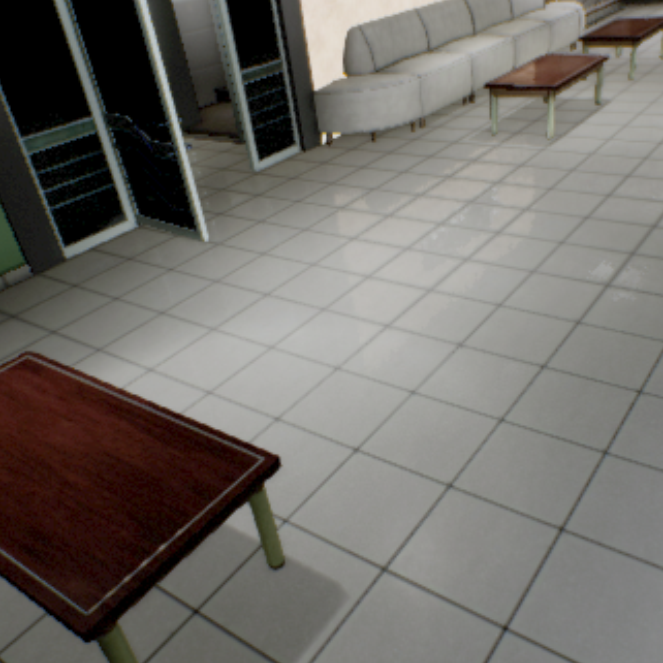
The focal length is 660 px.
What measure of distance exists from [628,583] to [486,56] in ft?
25.0

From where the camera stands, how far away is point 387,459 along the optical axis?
2985 millimetres

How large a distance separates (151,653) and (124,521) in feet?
1.78

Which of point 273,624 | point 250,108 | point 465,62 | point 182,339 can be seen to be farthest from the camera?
point 465,62

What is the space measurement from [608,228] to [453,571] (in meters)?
3.29

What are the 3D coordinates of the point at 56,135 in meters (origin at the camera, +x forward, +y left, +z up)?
(5.42, 2.10, 1.51)

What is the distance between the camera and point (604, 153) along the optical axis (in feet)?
20.2

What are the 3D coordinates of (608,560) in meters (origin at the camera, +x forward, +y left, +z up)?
(2.32, -1.02, -0.85)

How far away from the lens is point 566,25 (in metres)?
10.1

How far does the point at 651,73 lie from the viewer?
869cm

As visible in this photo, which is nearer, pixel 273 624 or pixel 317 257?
pixel 273 624

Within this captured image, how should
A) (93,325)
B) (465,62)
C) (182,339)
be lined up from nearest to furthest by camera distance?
1. (182,339)
2. (93,325)
3. (465,62)

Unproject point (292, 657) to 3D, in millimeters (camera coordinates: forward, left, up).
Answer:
(2215, 126, -1108)

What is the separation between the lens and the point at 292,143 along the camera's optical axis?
7.46 meters

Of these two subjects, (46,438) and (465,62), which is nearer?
(46,438)

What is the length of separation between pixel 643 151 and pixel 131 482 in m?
5.68

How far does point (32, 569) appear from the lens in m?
2.05

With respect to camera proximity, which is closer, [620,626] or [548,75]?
[620,626]

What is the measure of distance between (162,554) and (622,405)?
2188 mm

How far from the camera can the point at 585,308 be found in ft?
12.6

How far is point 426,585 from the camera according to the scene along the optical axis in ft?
7.77

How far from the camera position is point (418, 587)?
237 cm

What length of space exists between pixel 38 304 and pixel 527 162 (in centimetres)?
442
